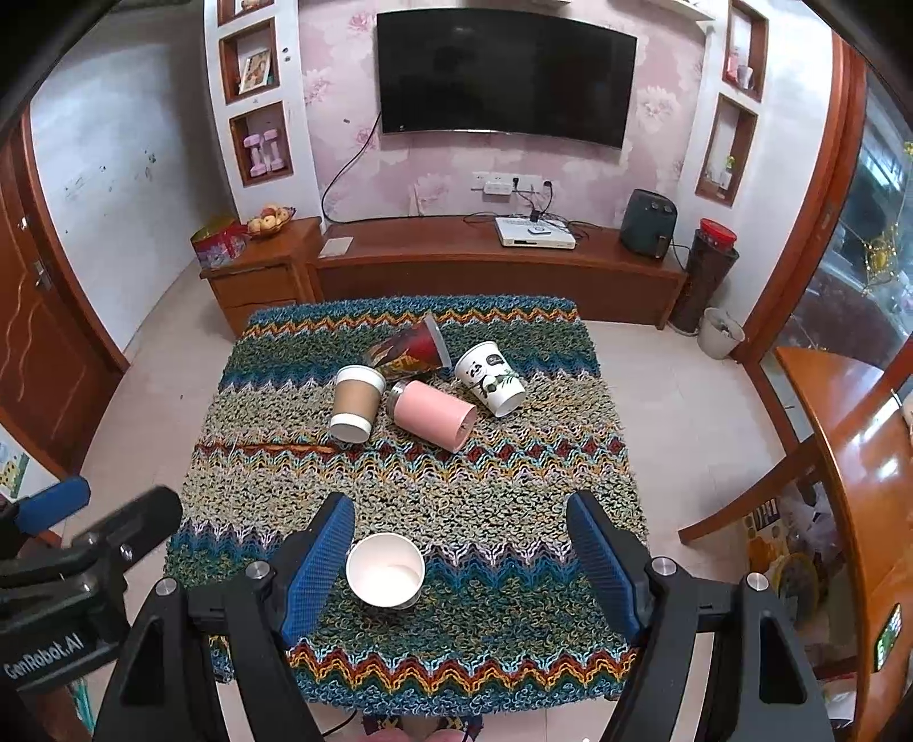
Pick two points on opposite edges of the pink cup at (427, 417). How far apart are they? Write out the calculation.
Physical size ≈ 6.1 cm
Opposite edges: (418, 436), (440, 391)
Size in pixels = sqrt((440 - 418)^2 + (436 - 391)^2) = 50 px
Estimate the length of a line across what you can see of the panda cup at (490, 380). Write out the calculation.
Physical size ≈ 6.0 cm
Opposite edges: (474, 394), (509, 364)
Size in pixels = sqrt((509 - 474)^2 + (394 - 364)^2) = 46 px
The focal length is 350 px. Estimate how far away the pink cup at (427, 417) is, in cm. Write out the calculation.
Depth = focal length * physical size / size in pixels = 350 * 6.1 / 50 = 42.7 cm
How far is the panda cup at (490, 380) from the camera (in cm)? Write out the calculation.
Depth = focal length * physical size / size in pixels = 350 * 6.0 / 46 = 45.7 cm
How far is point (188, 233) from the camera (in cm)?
187.7
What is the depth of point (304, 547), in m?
0.082
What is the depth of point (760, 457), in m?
1.156
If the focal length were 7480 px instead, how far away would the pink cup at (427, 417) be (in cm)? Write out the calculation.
Depth = focal length * physical size / size in pixels = 7480 * 6.1 / 50 = 912.6 cm
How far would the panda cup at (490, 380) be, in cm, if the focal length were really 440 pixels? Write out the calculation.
Depth = focal length * physical size / size in pixels = 440 * 6.0 / 46 = 57.4 cm
